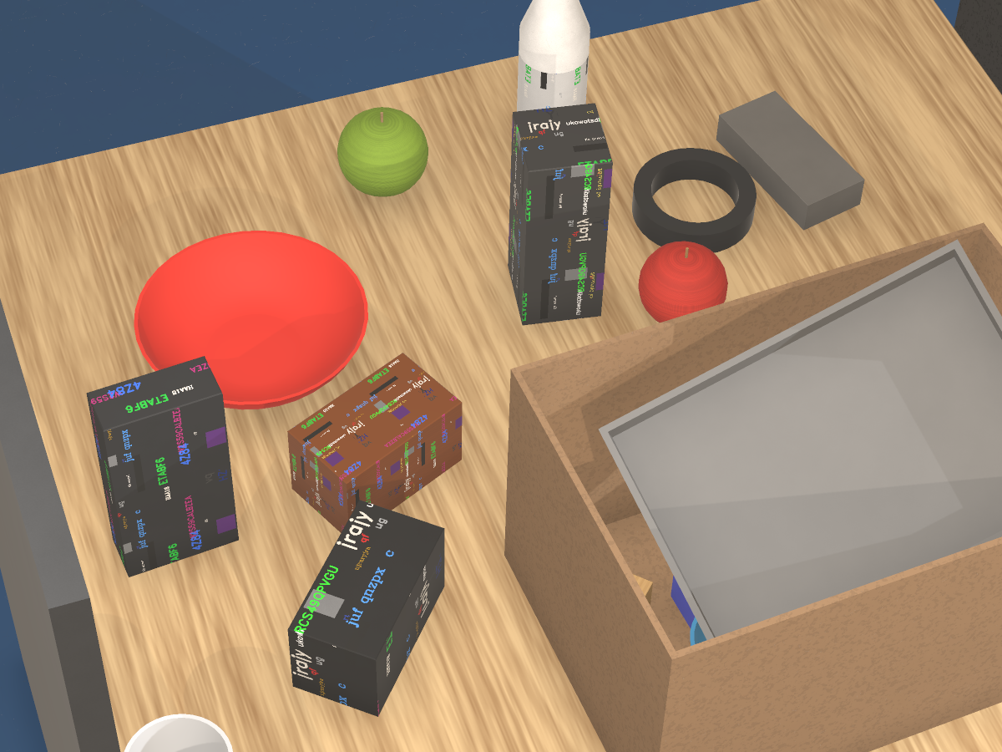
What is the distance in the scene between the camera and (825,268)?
200.3cm

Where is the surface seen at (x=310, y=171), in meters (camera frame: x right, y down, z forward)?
(-0.168, -0.180, 2.067)

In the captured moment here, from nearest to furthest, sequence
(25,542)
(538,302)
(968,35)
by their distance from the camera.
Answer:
(25,542) < (538,302) < (968,35)

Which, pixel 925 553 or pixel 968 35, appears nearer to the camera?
pixel 925 553

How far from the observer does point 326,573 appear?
169.5 centimetres

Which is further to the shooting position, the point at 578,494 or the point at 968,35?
the point at 968,35

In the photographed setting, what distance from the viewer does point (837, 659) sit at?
157.0 centimetres

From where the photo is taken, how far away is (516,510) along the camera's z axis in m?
1.729

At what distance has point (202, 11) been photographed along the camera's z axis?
3.325 m

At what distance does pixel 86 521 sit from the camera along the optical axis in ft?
5.953

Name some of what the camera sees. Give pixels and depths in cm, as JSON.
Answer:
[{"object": "box", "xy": [559, 212], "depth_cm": 185.8}, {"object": "block", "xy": [790, 160], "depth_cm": 204.3}]

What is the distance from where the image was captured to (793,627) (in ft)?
4.963

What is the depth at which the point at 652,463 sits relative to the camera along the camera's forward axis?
1.669 m

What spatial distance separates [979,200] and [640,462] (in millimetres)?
548

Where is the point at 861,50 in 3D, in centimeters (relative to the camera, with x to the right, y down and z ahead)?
(33.5, -30.3, 218.4)

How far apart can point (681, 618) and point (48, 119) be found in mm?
1686

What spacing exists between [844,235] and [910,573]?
56.2 cm

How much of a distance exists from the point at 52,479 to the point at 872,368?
0.693 metres
